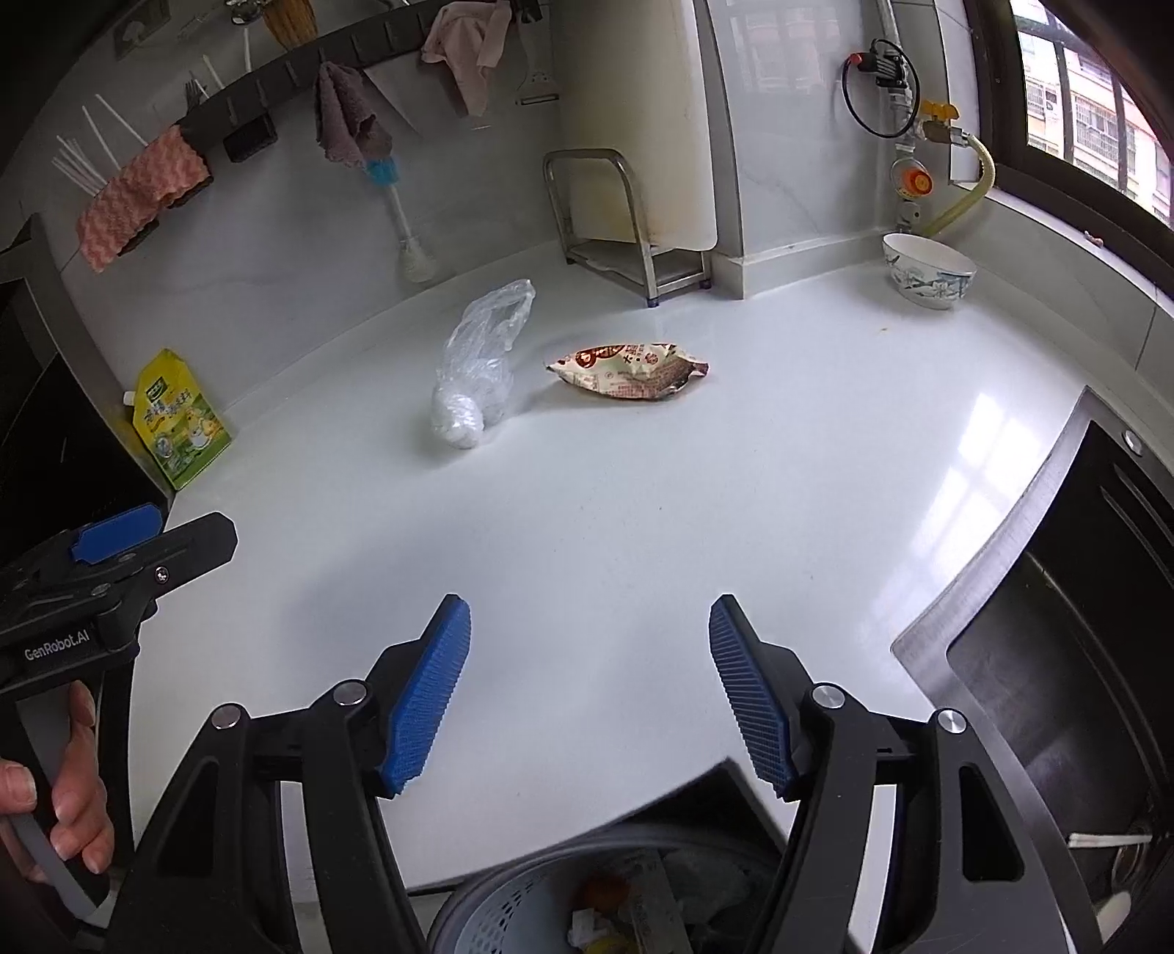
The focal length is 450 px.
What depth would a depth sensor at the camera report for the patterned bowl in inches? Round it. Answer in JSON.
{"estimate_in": 12}
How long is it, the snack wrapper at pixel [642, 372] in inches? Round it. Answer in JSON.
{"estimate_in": 5}
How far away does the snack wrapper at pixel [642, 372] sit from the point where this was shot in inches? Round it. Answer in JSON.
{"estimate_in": 13}
